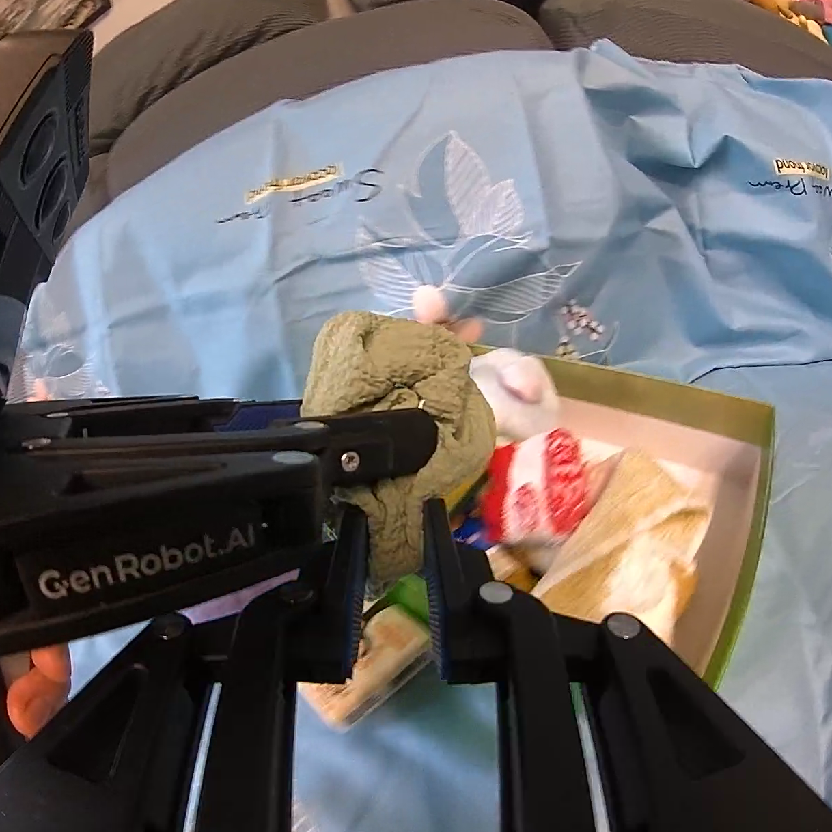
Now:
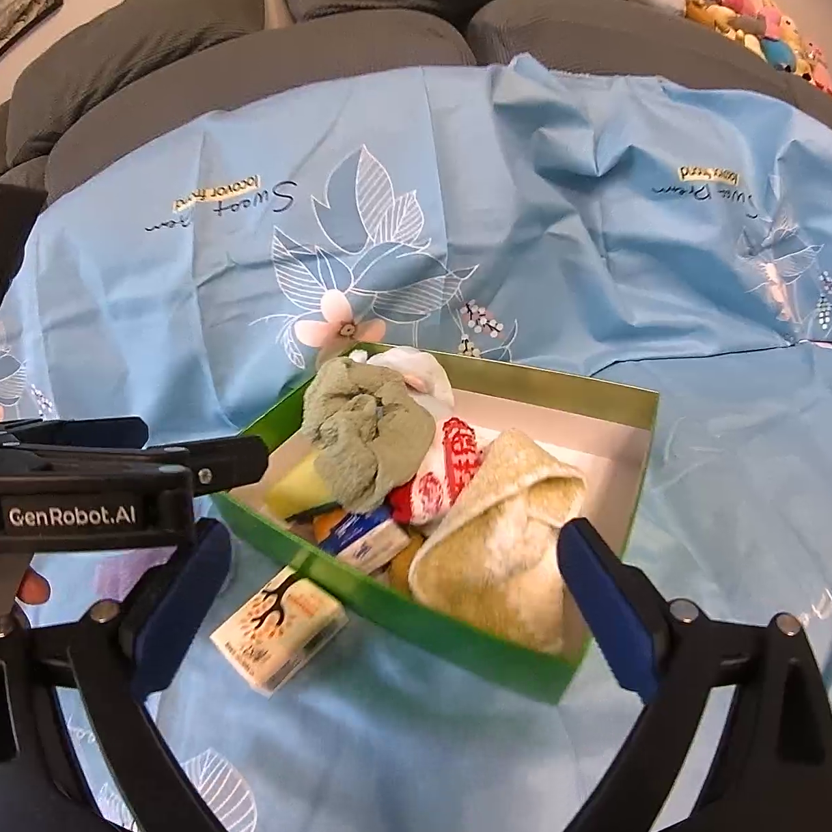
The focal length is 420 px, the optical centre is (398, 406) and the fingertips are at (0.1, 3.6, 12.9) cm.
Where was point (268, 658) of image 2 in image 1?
[351, 692]
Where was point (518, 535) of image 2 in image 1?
[642, 570]
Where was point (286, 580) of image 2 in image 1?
[373, 606]
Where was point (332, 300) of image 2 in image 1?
[425, 297]
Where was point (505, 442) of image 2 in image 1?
[634, 467]
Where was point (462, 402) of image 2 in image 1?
[567, 411]
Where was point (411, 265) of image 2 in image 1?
[510, 260]
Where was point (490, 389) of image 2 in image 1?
[596, 398]
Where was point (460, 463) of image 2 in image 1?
[559, 475]
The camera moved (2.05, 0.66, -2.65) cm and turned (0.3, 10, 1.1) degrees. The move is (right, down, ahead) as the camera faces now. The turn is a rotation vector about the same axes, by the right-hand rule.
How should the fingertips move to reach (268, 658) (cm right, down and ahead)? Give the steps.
Same point in image 1: (351, 692)
Lens distortion: too large to triangulate
Depth: about 19.5 cm
Right of the camera: about -7.2 cm
Down from the camera: about 14.1 cm
Offset = (right, down, depth) - fingertips = (-7.2, 14.1, 19.5) - (0.1, 3.6, 12.9) = (-7.3, 10.5, 6.6) cm
Between the fingers? no
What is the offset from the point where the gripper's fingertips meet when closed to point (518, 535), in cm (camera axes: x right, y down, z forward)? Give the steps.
Same point in image 1: (642, 570)
Lens distortion: too large to triangulate
Depth: about 17.9 cm
Right of the camera: about 5.5 cm
Down from the camera: about 5.9 cm
Offset = (right, down, depth) - fingertips = (5.5, 5.9, 17.9) - (0.1, 3.6, 12.9) = (5.4, 2.3, 5.0) cm
Between the fingers? no
